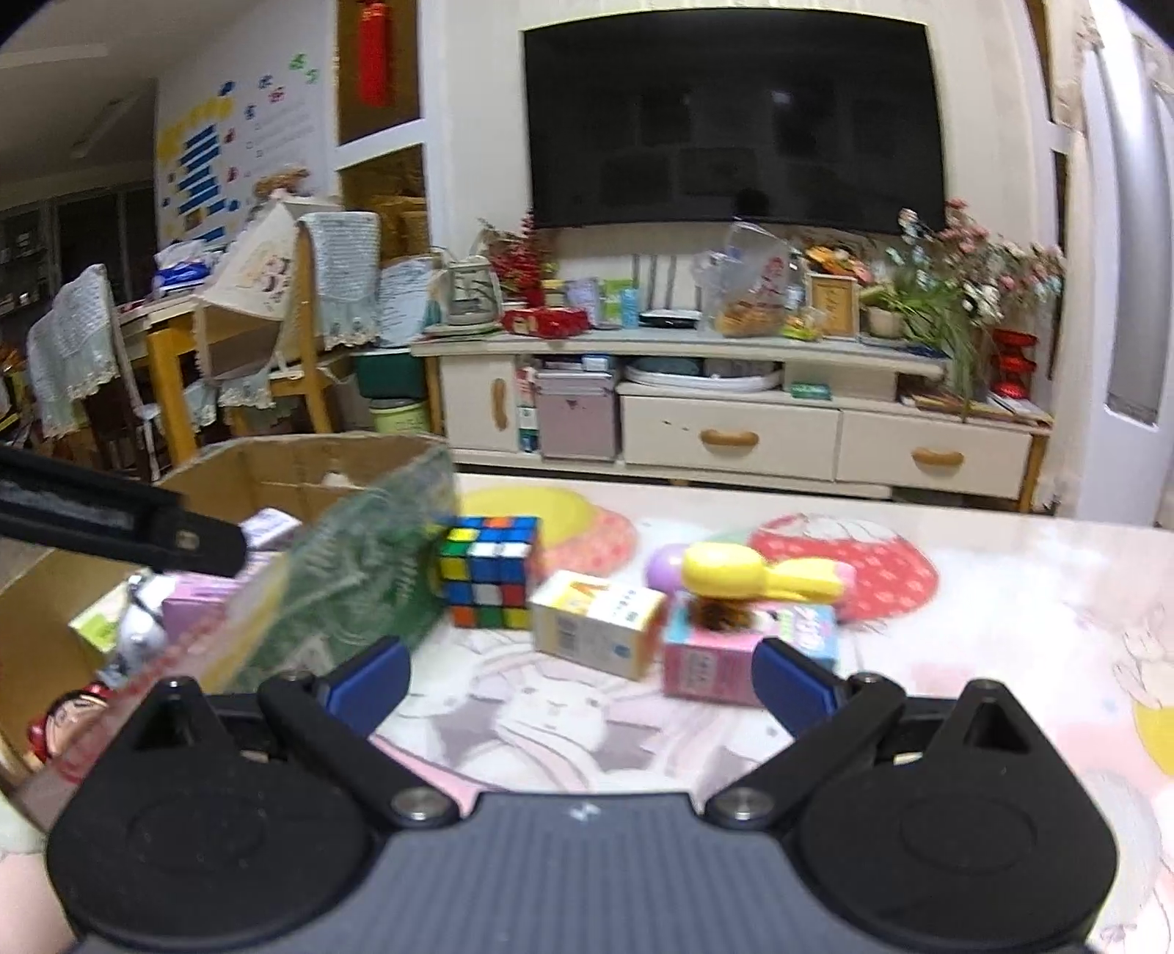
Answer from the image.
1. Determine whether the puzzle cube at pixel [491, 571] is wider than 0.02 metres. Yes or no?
Yes
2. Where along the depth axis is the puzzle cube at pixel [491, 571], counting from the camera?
About 0.295 metres.
